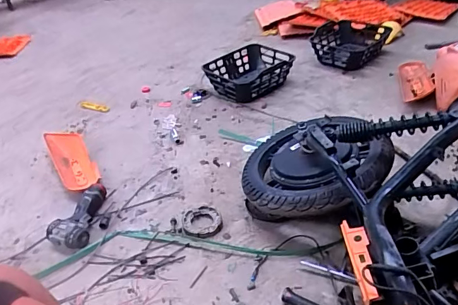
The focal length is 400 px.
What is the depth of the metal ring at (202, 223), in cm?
108.1
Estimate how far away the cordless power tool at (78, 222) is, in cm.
111.2
